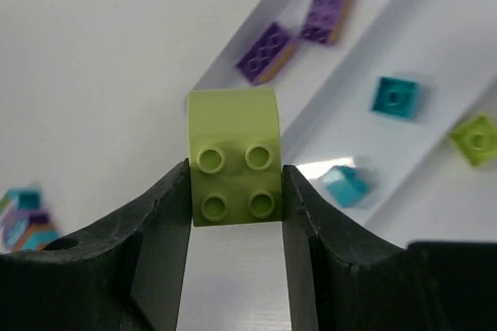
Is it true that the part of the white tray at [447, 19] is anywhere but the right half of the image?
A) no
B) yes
A

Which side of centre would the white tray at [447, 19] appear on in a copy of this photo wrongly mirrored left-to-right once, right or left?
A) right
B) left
B

